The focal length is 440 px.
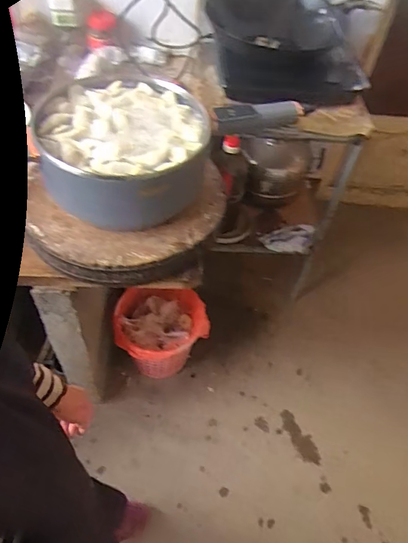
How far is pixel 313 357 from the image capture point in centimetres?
139.4

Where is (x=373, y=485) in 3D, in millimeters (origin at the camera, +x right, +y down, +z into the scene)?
(460, 583, 1184)

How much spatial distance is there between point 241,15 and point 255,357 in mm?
923

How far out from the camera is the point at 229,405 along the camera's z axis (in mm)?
1267

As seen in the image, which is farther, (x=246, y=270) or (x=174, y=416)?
(x=246, y=270)

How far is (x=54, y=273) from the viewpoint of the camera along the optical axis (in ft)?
2.367

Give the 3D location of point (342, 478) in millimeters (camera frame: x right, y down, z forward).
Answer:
(380, 567, 1191)

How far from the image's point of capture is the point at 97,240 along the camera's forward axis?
70.0cm

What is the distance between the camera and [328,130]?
0.929 meters

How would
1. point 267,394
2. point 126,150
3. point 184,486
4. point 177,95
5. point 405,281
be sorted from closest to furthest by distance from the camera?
point 126,150
point 177,95
point 184,486
point 267,394
point 405,281

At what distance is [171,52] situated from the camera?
42.13 inches

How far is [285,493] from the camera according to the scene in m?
1.158

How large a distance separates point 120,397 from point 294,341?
574mm

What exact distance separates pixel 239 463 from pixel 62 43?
1.144 metres

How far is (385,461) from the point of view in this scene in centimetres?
121.8

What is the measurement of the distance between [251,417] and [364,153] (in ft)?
3.365

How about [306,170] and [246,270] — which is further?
[246,270]

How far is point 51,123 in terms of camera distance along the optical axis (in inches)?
26.50

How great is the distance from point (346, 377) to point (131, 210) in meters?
1.009

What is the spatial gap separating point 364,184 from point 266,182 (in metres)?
0.695

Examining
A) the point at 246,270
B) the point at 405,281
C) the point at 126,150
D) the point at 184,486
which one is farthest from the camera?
the point at 405,281

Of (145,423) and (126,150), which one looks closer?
(126,150)

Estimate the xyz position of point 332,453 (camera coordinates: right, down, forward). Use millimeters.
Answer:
(362, 513, 1228)
